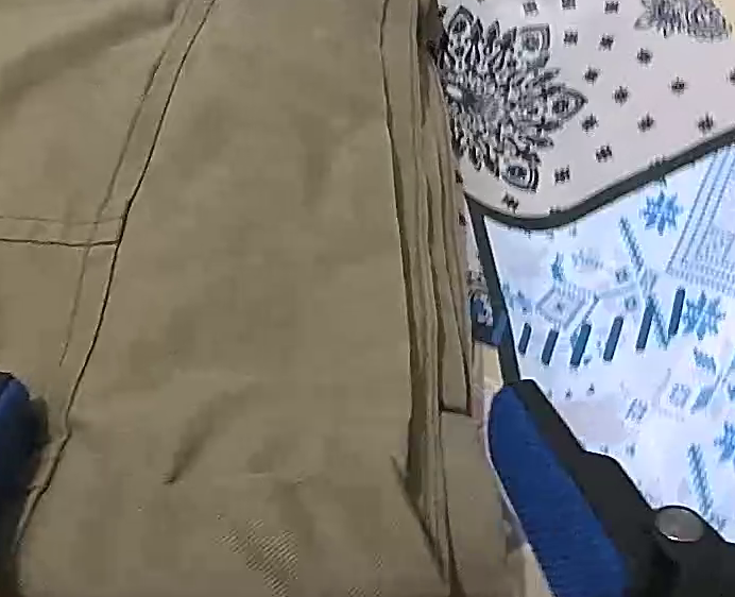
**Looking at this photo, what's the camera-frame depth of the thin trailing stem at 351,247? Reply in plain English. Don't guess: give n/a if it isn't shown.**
n/a

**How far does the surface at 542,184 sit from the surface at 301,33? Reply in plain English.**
Straight line: 9.8 cm.

